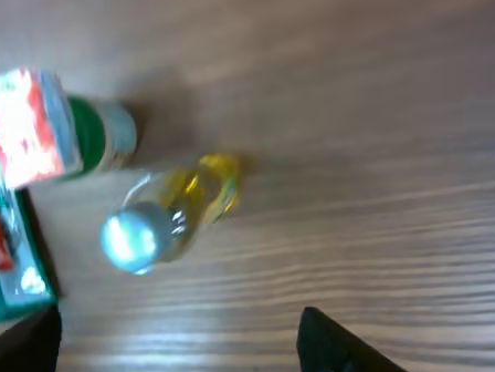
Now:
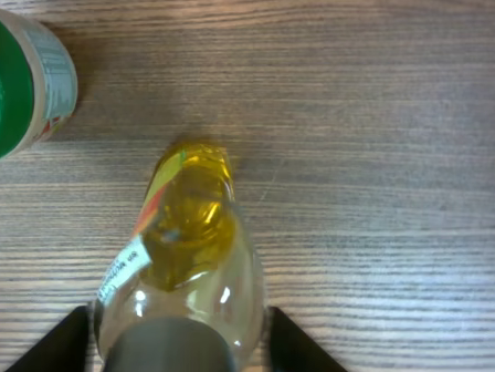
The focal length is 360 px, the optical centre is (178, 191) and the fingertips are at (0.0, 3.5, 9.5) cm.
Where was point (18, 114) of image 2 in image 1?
[96, 146]
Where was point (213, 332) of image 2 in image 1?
[161, 208]
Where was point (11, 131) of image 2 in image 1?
[93, 156]
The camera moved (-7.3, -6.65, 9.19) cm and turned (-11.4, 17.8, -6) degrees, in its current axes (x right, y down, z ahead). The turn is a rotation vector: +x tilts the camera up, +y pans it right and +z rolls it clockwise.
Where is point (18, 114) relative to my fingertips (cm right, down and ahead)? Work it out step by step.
Same point in image 1: (96, 146)
Lens distortion: small
Without the rotation = (96, 146) rotated by (11.4, -17.8, 6) degrees = (-33, 42)
Parallax in y = 42 - 114 = -72 px
Pixels from centre = 42 - 191 = -149 px
Depth = (focal length * move down - pixels from centre * move ahead) / parallax = (360 * (-6.65) - (-149) * 9.19) / (-72) = (-2394 - (-1369.31)) / (-72) = -1024.69 / (-72) = 14.2 cm
Right of the camera = (x - centre x) * depth / focal length = (18 - 178) * 14.2 / 360 = -6.3 cm
Down from the camera = (y - centre y) * depth / focal length = (114 - 191) * 14.2 / 360 = -3.0 cm
From the fingertips = (right, down, depth) - fingertips = (-6.3, -3.0, 14.2) - (0.0, 3.5, 9.5) = (-6.3, -6.5, 4.7) cm
Between the fingers? no
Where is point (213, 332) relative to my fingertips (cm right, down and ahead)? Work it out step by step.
Same point in image 1: (161, 208)
Lens distortion: small
Without the rotation = (161, 208) rotated by (11.4, -17.8, 6) degrees = (44, 126)
Parallax in y = 126 - 332 = -206 px
Pixels from centre = 126 - 191 = -65 px
Depth = (focal length * move down - pixels from centre * move ahead) / parallax = (360 * (-6.65) - (-65) * 9.19) / (-206) = (-2394 - (-597.35)) / (-206) = -1796.65 / (-206) = 8.7 cm
Right of the camera = (x - centre x) * depth / focal length = (213 - 178) * 8.7 / 360 = 0.8 cm
Down from the camera = (y - centre y) * depth / focal length = (332 - 191) * 8.7 / 360 = 3.4 cm
From the fingertips = (right, down, depth) - fingertips = (0.8, 3.4, 8.7) - (0.0, 3.5, 9.5) = (0.8, -0.1, -0.8) cm
Between the fingers? yes
